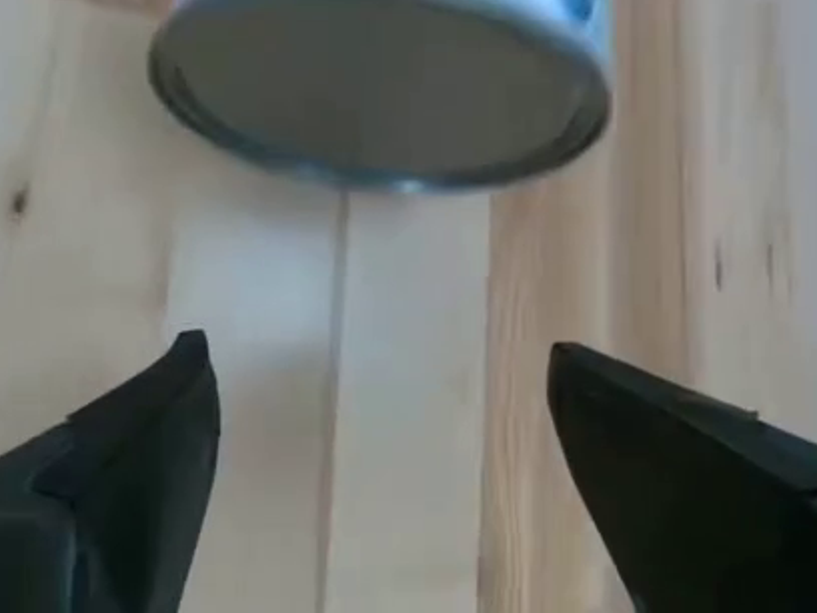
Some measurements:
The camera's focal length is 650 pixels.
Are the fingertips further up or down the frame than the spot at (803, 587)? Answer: Up
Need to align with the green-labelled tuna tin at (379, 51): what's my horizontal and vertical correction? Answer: Left: 0.2 inches, up: 2.0 inches
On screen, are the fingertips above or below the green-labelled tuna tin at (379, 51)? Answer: Below
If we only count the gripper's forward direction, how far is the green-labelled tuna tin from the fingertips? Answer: 0.4 inches
